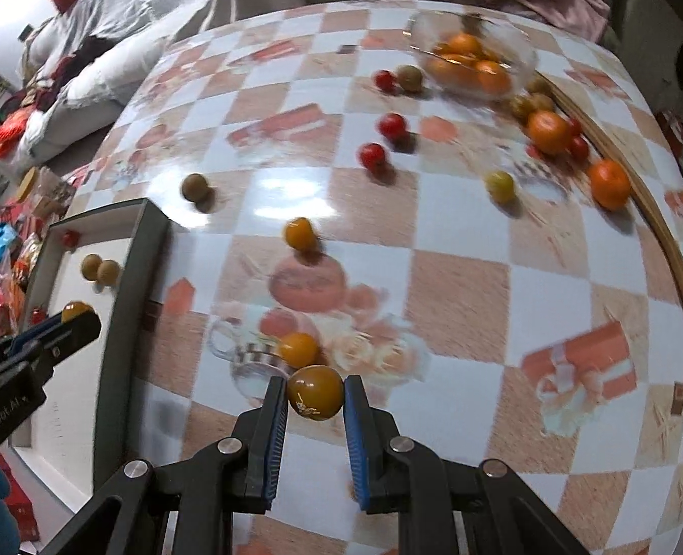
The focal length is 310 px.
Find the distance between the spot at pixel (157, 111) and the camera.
The camera is 0.336 metres from the spot at pixel (157, 111).
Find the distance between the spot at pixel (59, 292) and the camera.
The camera is 0.256 metres from the spot at pixel (59, 292).
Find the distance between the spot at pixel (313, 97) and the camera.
The camera is 0.269 metres from the spot at pixel (313, 97).
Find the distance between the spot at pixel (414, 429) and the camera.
The camera is 0.160 metres from the spot at pixel (414, 429).
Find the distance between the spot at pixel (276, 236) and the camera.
The camera is 0.221 metres from the spot at pixel (276, 236).
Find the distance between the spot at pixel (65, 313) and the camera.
The camera is 0.131 metres from the spot at pixel (65, 313).
